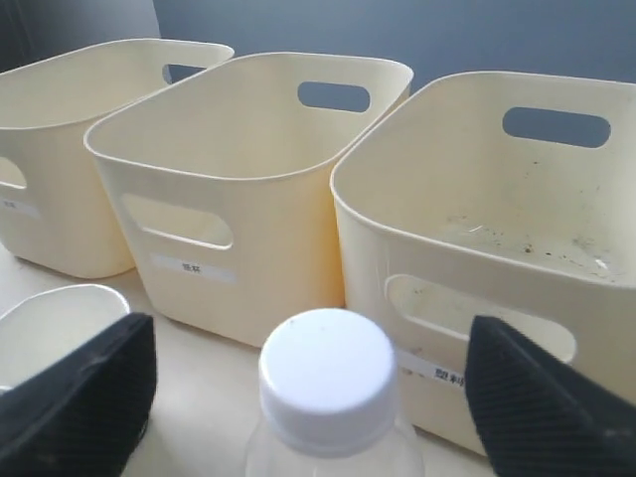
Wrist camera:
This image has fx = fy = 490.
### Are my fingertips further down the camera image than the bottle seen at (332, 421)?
no

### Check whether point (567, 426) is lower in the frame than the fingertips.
yes

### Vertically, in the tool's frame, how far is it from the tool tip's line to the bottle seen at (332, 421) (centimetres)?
down: 2.1

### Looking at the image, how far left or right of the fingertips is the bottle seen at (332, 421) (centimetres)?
right: 0.5

